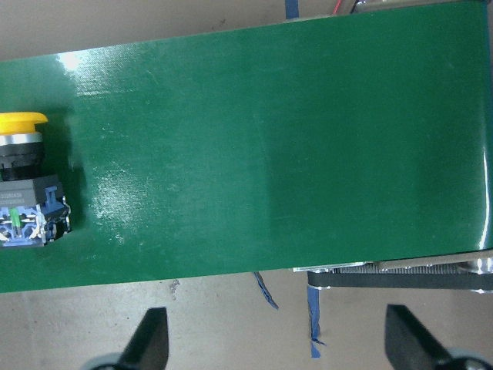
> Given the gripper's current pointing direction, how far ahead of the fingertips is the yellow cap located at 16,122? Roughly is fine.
Around 6 cm
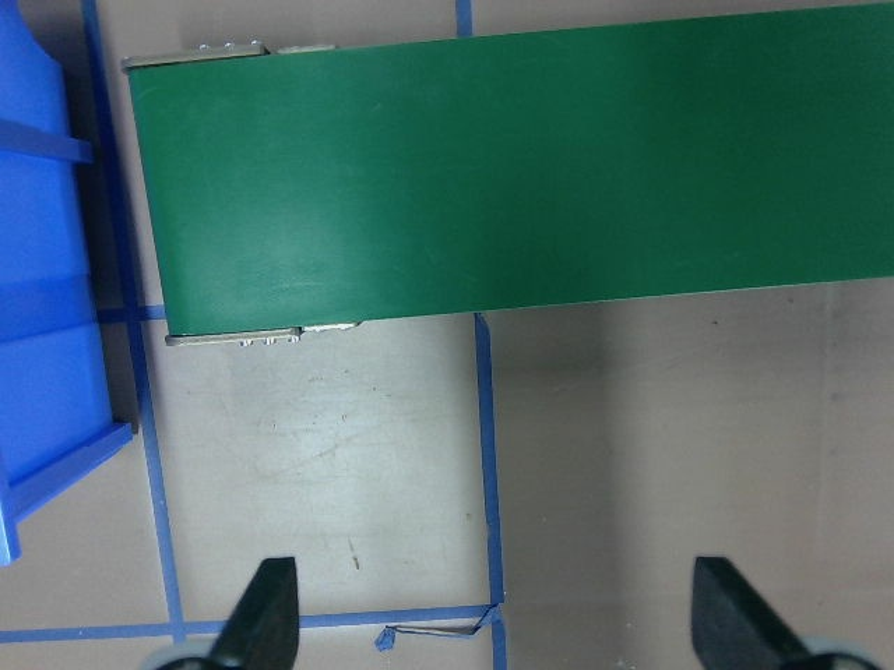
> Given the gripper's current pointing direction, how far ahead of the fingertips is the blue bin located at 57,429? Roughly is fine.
Around 22 cm
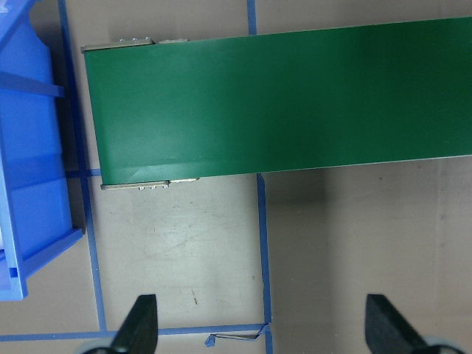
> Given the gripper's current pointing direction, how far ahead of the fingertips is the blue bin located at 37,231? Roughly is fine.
Around 22 cm
